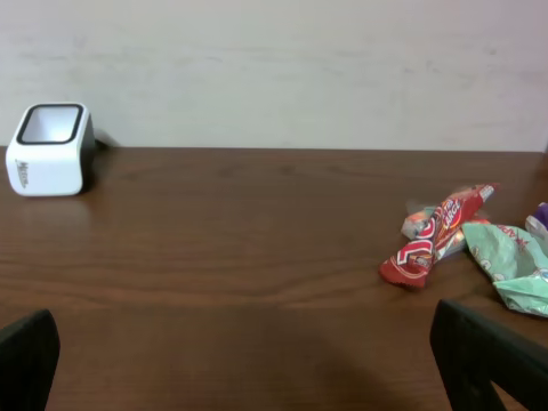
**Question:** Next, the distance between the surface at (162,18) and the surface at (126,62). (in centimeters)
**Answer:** 8.2 cm

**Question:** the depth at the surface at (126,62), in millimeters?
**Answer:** 517 mm

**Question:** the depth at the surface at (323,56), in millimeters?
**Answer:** 550 mm

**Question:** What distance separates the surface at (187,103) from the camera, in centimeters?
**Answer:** 56.0 cm

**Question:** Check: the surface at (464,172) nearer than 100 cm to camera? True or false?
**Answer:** true

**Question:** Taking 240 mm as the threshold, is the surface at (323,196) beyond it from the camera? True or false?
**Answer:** true

